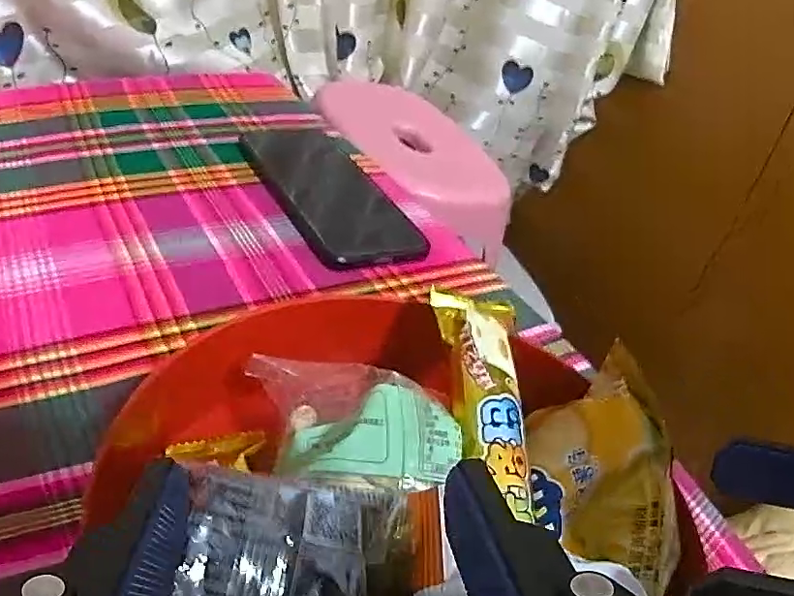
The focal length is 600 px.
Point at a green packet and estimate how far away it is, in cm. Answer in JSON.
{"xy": [403, 438], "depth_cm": 17.5}
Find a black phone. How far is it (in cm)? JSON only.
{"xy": [327, 197], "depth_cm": 38.7}
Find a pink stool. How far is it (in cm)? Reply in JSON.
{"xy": [436, 162], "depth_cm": 60.9}
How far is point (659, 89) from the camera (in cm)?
76.3
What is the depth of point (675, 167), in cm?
77.9
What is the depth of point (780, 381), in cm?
69.0
